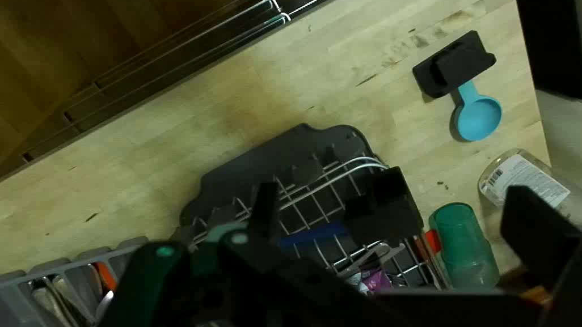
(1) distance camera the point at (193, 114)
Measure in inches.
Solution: About 22 inches
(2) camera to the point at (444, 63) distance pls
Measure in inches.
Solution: About 22 inches
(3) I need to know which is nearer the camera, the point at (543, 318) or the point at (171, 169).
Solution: The point at (543, 318)
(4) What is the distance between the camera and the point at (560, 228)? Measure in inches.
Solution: About 5 inches
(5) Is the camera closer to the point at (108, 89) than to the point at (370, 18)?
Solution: No
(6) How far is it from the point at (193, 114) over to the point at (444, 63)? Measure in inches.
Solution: About 14 inches
